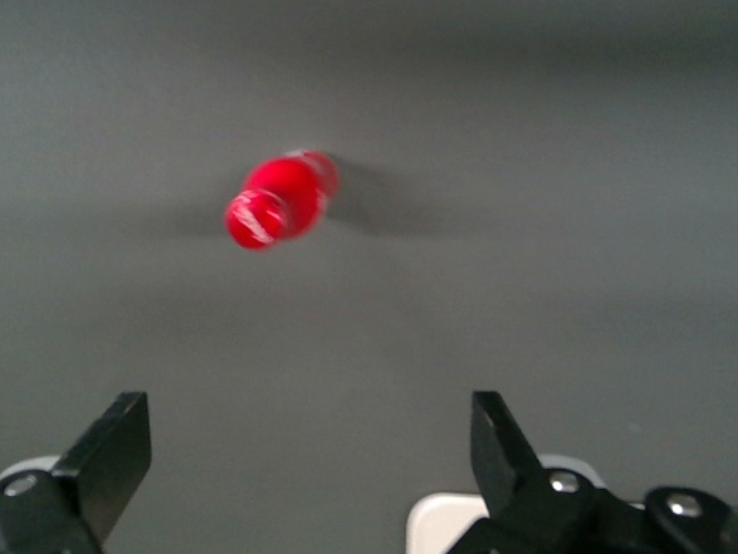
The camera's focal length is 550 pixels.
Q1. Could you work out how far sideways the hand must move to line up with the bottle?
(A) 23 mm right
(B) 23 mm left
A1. B

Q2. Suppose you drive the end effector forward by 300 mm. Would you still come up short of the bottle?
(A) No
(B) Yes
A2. A

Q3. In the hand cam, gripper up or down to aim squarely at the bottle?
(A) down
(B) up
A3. B

